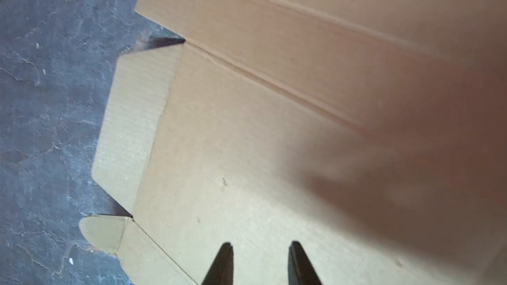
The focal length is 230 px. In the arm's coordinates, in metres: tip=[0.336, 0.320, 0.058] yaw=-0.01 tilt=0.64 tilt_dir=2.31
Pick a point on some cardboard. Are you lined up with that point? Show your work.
Cardboard: at (343, 124)
Going straight down, the gripper lands at: (291, 213)
Gap right in the image ≈ 0.029 m
Gap up in the image ≈ 0.049 m
Image right, in the arm's axes = (cos(yaw), sin(yaw)) = (cos(-0.01), sin(-0.01)) = (1.000, -0.010)
Image up, in the arm's axes = (-sin(yaw), cos(yaw)) = (0.010, 1.000)
Move = gap right * image right + gap up * image up = 0.029 * (1.000, -0.010) + 0.049 * (0.010, 1.000) = (0.029, 0.049) m
Target = tip + move = (0.336, 0.320) + (0.029, 0.049) = (0.365, 0.369) m
Distance to move = sqrt(0.029^2 + 0.049^2) = 0.057 m
Lined up (within 0.02 m)? 0.057 >= 0.02, so no
